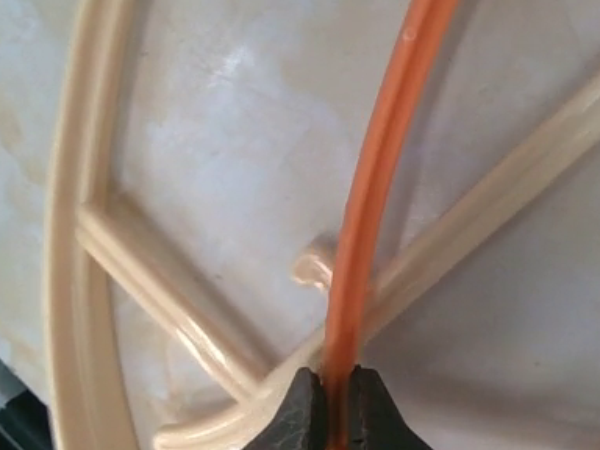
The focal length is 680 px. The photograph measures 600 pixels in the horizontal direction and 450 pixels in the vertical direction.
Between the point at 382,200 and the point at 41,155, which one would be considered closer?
the point at 382,200

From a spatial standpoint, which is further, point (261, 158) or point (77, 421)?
point (77, 421)

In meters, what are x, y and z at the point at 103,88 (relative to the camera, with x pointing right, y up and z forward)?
(-0.043, 0.030, 0.159)

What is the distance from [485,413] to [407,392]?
0.059 feet

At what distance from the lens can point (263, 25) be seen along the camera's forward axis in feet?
0.473

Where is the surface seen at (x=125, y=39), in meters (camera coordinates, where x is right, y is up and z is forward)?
(-0.038, 0.040, 0.157)

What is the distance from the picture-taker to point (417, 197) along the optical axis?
139 millimetres

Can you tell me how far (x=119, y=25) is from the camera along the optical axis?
0.508 ft

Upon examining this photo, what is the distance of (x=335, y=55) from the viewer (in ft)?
0.458

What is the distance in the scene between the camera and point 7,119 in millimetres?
175

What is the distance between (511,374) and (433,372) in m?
0.017

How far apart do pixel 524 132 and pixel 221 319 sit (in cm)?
8.3

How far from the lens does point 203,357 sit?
0.165 meters

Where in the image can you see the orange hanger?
(414, 96)

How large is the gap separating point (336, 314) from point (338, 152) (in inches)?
1.35

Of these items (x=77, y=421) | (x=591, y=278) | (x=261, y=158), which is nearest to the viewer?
(x=591, y=278)

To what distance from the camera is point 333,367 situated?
0.141 m

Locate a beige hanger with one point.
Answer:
(85, 188)

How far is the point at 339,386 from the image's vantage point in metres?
0.132
